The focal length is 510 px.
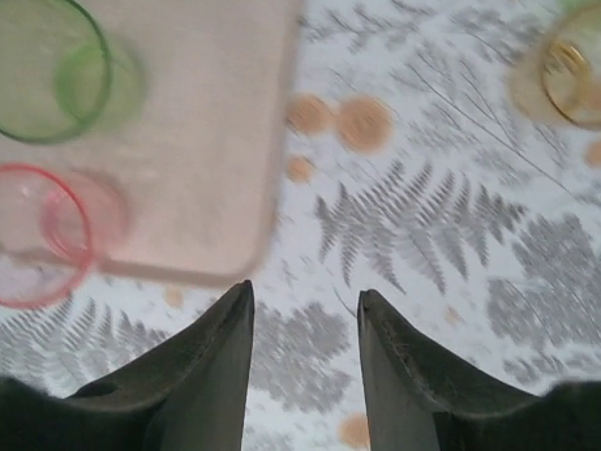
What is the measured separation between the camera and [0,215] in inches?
15.19

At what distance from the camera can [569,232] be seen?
1.245 feet

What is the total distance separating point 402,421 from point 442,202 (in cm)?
32.0

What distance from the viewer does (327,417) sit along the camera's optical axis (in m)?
0.402

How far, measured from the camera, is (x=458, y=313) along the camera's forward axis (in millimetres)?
389

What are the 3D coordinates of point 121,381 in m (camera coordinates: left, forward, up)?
(0.028, 0.080, -0.024)

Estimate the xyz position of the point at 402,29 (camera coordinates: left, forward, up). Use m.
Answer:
(-0.072, 0.365, 0.140)

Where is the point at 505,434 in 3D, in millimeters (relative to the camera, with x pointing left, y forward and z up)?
(-18, 44, -18)

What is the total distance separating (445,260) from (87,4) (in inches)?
12.52

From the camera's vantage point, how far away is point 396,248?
1.261 ft

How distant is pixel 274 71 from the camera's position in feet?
1.204

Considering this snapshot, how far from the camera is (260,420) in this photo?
0.404 meters

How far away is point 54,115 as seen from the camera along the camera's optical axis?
1.233 ft

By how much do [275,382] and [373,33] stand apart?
0.272 m

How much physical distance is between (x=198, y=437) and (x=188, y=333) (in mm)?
31

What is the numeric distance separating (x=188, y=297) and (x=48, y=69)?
19.4cm

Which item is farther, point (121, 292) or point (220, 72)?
point (121, 292)

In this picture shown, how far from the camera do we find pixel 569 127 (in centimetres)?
37.0

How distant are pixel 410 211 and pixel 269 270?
0.375 feet
